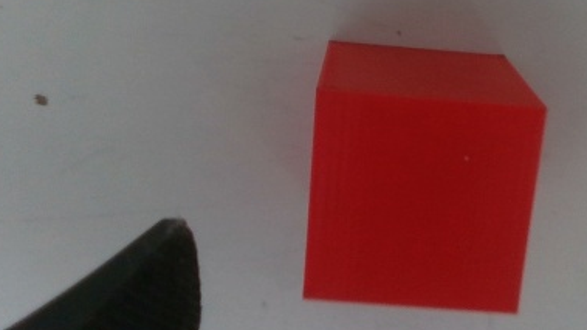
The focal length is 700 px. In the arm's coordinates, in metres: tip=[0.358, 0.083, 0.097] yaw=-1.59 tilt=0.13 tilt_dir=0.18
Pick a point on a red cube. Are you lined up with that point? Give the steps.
Red cube: pixel (425, 175)
Spot straight below the gripper: (410, 200)
Offset right in the picture ≈ 0.003 m
Offset up in the picture ≈ 0.006 m
Picture right, in the arm's axes = (cos(yaw), sin(yaw)) = (cos(-1.59), sin(-1.59)) = (-0.019, -1.000)
Picture up, in the arm's axes = (-sin(yaw), cos(yaw)) = (1.000, -0.019)
Move = offset right × picture right + offset up × picture up = 0.003 × (-0.019, -1.000) + 0.006 × (1.000, -0.019) = (0.006, -0.003) m
New position = tip + move = (0.358, 0.083) + (0.006, -0.003) = (0.364, 0.080) m
Length of the move = √(0.006² + (-0.003)²) = 0.007 m
Lined up (within 0.02 m)? 0.007 < 0.02, so yes
